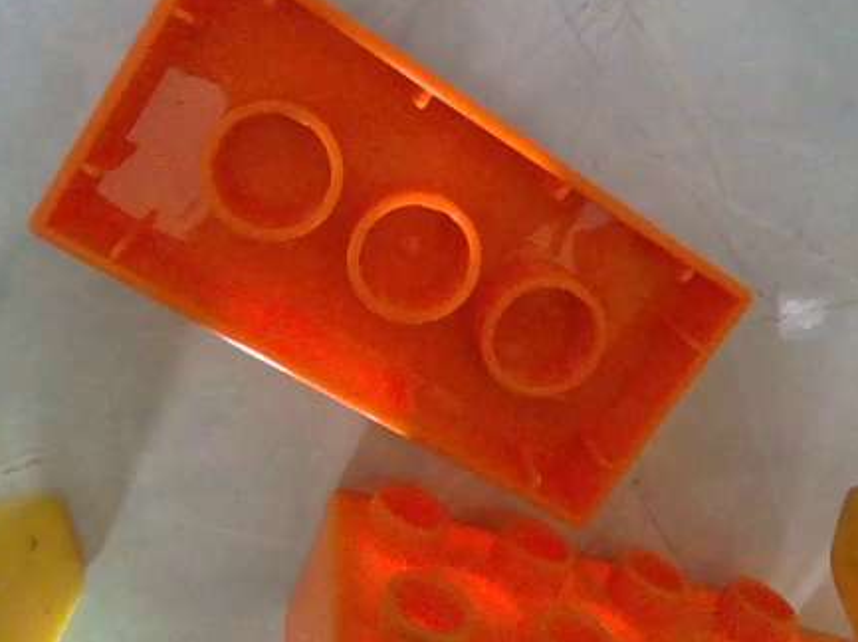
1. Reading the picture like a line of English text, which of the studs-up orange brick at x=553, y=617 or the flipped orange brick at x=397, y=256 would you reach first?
the flipped orange brick
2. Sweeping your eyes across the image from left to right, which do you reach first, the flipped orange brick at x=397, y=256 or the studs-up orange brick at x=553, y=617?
the flipped orange brick
